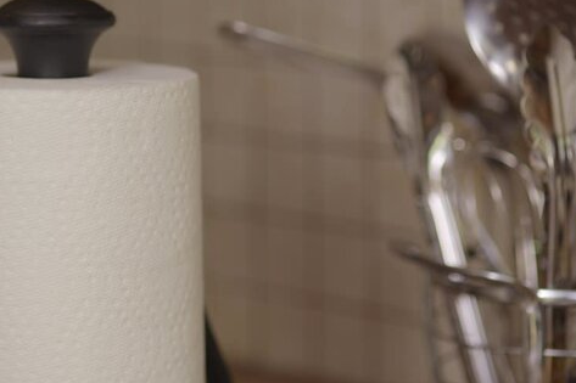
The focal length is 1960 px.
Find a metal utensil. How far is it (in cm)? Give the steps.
Location: (296, 49)
Edge pixels: (219, 26), (384, 77)
Size in pixels = √((384 − 219)² + (77 − 26)²) = 173 px
Physical size ≈ 8.8 cm
Distance = focal length × physical size ÷ size in pixels = 1960 × 8.8 ÷ 173 = 99.7 cm
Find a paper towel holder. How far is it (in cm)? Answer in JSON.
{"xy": [51, 33], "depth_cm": 79.2}
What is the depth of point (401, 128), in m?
0.993
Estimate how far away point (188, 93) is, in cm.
80.4
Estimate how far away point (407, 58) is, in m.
1.015
